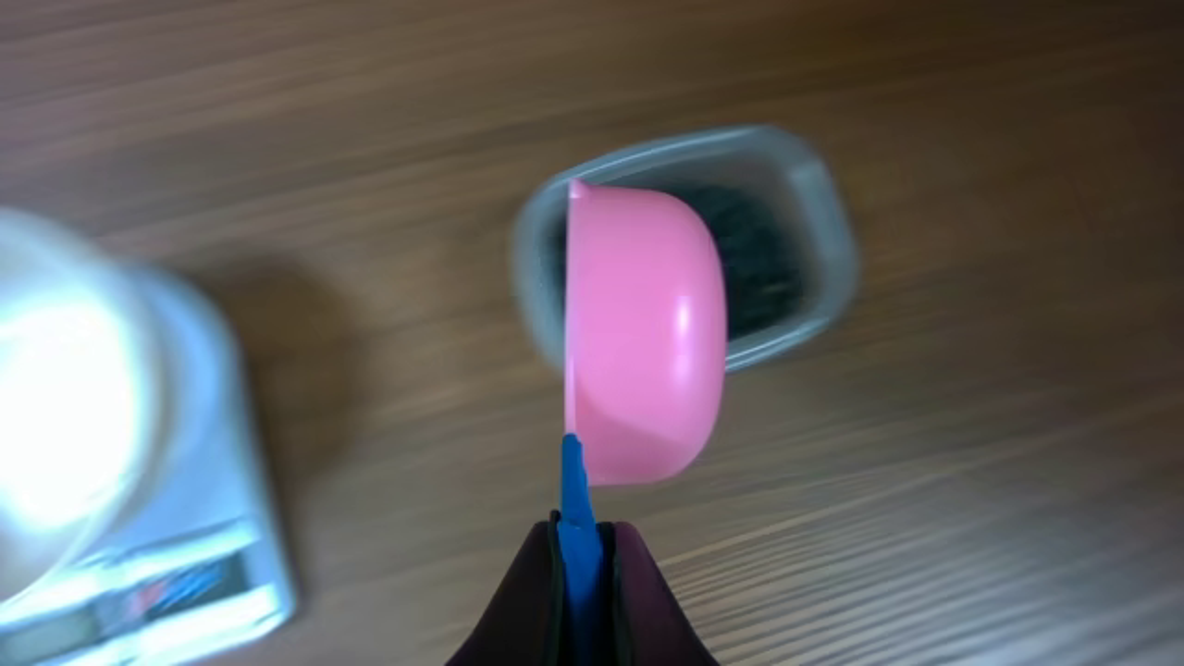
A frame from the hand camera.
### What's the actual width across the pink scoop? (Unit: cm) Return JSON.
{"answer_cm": 3.4}

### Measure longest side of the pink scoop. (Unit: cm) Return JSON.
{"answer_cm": 6.6}

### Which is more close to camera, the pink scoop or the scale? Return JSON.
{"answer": "pink scoop"}

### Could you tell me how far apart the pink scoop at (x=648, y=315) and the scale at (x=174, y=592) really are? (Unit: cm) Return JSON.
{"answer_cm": 32.3}

